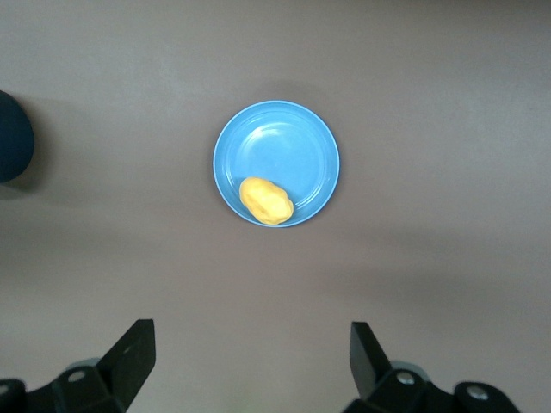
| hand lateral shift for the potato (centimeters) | 0.1 to the right |
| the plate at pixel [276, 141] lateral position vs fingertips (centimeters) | 1.3 to the right |
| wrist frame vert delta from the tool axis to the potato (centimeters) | 2.8 up |
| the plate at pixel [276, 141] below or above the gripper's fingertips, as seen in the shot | above |
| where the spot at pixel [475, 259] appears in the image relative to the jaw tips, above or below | above |
